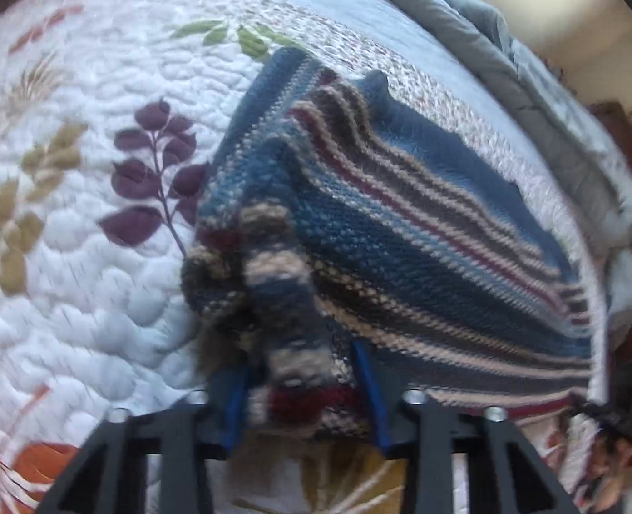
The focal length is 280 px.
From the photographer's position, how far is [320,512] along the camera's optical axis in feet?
0.319

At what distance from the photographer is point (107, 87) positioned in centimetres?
11.3

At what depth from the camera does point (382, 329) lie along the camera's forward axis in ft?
0.392

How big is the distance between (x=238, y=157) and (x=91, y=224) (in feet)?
0.242

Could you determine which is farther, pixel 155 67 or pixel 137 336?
pixel 155 67

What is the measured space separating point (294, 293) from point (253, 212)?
0.029 metres

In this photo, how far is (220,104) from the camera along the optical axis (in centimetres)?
15.0

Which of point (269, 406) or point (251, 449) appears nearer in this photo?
point (269, 406)

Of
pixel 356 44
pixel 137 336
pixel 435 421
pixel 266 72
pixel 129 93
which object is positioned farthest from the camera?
pixel 356 44

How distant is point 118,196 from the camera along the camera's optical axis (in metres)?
0.104

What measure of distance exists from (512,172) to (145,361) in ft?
1.715

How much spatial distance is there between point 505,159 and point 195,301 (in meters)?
0.494

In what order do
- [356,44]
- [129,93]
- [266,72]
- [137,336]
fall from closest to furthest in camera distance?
[137,336]
[129,93]
[266,72]
[356,44]

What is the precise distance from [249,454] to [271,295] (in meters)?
0.079

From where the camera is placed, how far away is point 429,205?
158mm

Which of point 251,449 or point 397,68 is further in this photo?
point 397,68

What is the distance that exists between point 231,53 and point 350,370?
9.10 inches

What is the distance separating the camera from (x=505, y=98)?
52.9 centimetres

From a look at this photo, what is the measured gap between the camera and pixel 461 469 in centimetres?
13.7

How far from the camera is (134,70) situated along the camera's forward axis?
4.92 inches

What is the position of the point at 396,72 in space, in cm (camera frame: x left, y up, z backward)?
(-10.8, 24.6, -30.1)

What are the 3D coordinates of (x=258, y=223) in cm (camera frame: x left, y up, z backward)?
(1.8, 1.1, -8.7)

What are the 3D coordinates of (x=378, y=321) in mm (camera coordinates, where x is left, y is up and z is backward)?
(-28, -28, -118)
